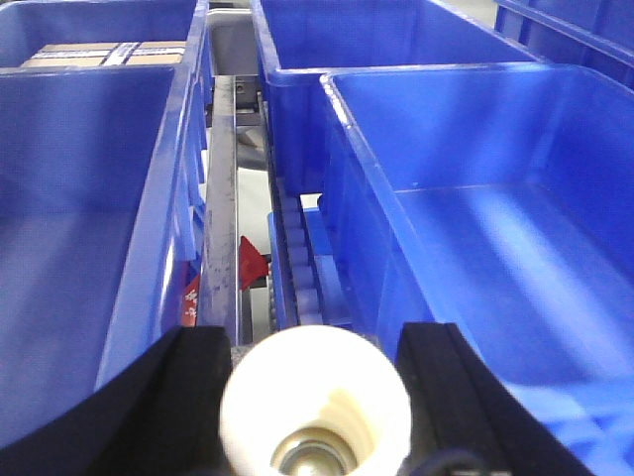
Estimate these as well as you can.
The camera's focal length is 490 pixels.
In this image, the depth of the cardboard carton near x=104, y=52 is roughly 850 mm.
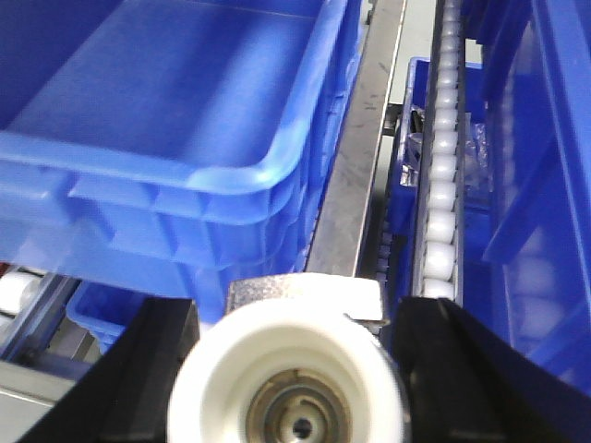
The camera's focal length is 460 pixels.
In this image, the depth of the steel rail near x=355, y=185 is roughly 389 mm.
